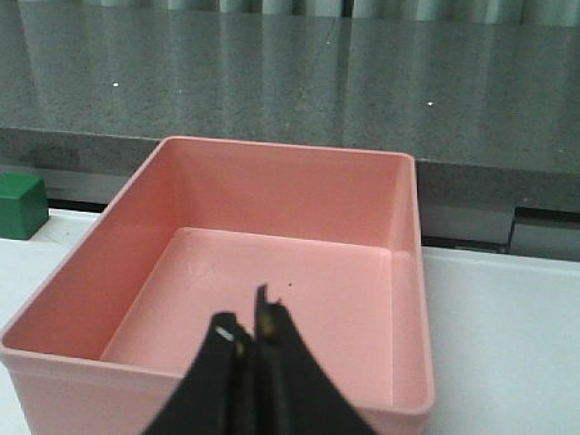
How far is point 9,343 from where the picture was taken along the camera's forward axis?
0.356 meters

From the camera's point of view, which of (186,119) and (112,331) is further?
(186,119)

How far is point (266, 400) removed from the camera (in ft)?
0.310

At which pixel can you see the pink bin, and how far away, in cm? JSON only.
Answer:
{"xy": [141, 403], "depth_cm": 34.4}

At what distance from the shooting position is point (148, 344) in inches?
19.34

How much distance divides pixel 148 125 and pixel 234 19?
0.518 m

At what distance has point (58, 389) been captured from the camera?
1.145ft

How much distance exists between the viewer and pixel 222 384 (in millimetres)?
87

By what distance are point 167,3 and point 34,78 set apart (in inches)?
19.47

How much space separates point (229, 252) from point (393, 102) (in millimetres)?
279

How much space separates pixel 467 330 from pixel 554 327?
7.2 centimetres

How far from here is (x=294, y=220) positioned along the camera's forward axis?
0.625 metres

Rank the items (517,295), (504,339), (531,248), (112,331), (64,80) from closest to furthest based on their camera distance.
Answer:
(112,331)
(504,339)
(517,295)
(531,248)
(64,80)

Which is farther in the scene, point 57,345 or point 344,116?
point 344,116

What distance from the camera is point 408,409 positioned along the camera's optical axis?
12.60 inches

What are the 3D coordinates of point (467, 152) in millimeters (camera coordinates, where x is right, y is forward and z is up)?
(169, 620, 63)

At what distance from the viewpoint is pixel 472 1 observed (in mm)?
1142

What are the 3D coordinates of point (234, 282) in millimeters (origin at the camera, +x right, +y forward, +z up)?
(-50, 569, -59)
